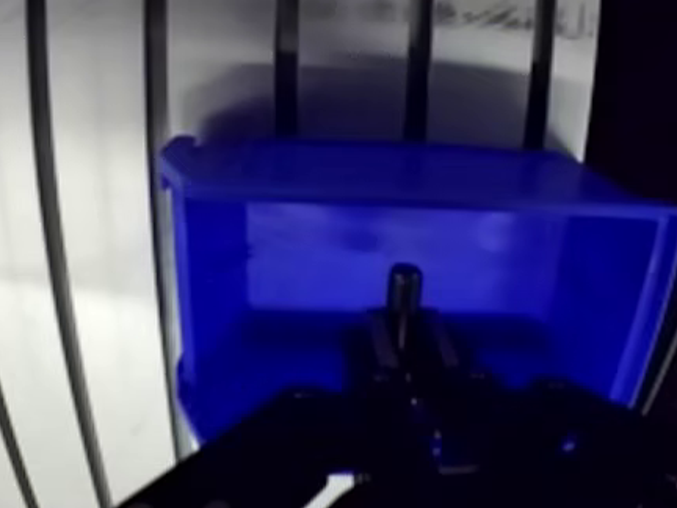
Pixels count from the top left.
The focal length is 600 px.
Prompt: How far apart are the blue bin located at (464, 254) and the point at (196, 177) in real space, point to point?
Response: 12.8 centimetres

Prompt: Quick check: how far is the point at (121, 369) from the point at (318, 77)?
Response: 15.9 centimetres

Prompt: Measure the straight-line distance from the point at (315, 71) to the point at (7, 63).
Response: 12.5 centimetres

Prompt: Which has the lower depth value, the blue bin located at (464, 254) or the point at (196, 177)?
Response: the point at (196, 177)

Prompt: Between the point at (669, 72) and the point at (494, 311), how far is it?
Response: 119.2 centimetres

Prompt: If I'm looking through this camera, how far away is the point at (7, 63)?
Response: 20.8 centimetres

